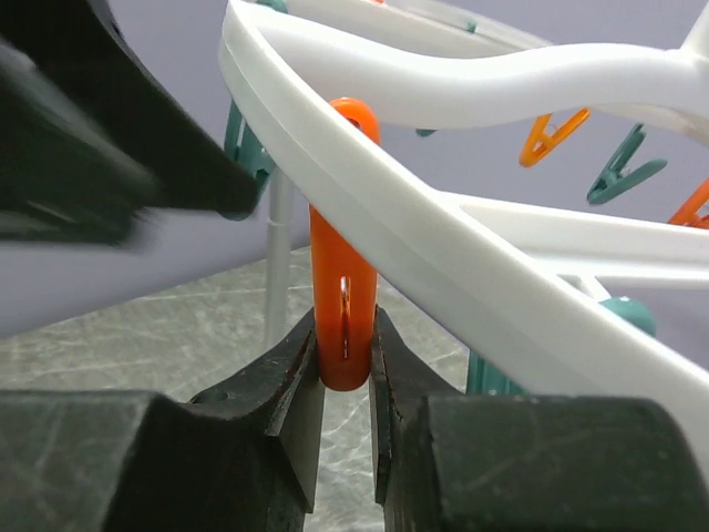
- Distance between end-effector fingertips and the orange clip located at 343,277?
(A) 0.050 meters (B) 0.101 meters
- A
